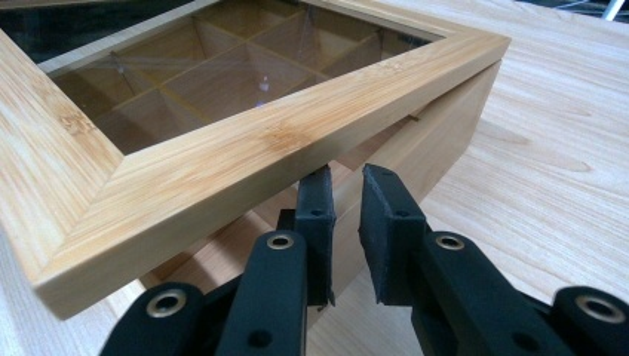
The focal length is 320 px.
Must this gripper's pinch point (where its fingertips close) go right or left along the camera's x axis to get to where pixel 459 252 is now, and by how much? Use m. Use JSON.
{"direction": "right", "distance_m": 0.021}

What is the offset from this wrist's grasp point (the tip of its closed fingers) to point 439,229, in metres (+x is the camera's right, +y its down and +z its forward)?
(0.070, 0.026, 0.090)

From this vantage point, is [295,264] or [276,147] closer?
[295,264]

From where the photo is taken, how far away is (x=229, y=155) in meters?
0.082

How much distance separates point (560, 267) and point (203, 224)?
0.199 metres

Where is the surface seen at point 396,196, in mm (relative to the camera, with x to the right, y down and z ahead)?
(21, 5, 82)

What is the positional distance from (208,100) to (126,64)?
0.071m

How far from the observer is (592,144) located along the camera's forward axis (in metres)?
0.239

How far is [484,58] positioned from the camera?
178 millimetres

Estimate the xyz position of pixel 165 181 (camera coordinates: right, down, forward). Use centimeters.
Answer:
(-3.4, 0.1, 7.4)

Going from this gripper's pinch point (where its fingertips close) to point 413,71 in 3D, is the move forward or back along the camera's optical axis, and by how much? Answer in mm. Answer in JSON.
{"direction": "forward", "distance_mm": 36}

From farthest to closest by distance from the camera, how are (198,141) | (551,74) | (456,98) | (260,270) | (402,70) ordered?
(551,74) → (456,98) → (402,70) → (198,141) → (260,270)

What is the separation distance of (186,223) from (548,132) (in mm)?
281

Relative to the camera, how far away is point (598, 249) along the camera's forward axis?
185mm

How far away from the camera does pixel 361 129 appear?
105 millimetres

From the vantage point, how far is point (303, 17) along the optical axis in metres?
0.261

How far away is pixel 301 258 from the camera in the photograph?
65mm

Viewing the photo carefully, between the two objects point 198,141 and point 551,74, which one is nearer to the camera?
point 198,141

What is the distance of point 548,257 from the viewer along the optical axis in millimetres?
184

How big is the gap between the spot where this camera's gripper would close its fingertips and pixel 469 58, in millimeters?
117

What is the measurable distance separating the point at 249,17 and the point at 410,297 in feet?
0.939

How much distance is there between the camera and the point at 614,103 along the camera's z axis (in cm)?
26.7

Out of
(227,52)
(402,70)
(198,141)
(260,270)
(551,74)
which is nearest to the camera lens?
(260,270)

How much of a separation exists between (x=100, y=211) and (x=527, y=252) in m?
0.211

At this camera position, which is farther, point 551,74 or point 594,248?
point 551,74

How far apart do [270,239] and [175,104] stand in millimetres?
160

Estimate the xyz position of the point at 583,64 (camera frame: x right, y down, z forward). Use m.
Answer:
(0.259, -0.108, 0.307)
